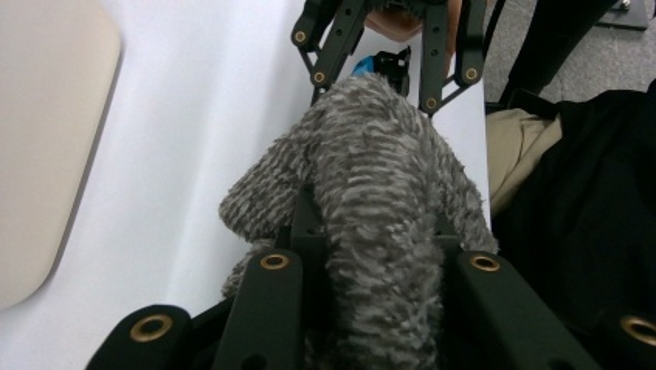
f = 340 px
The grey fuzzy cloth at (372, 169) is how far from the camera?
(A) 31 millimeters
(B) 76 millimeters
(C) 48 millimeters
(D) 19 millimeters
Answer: (B) 76 millimeters
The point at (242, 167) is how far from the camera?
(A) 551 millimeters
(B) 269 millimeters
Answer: (B) 269 millimeters
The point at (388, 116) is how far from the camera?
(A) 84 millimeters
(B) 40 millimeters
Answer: (A) 84 millimeters
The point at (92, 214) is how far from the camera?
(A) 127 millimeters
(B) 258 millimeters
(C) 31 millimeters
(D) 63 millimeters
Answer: (B) 258 millimeters
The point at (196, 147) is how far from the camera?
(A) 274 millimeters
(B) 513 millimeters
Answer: (A) 274 millimeters
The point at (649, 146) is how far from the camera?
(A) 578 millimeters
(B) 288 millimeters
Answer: (B) 288 millimeters
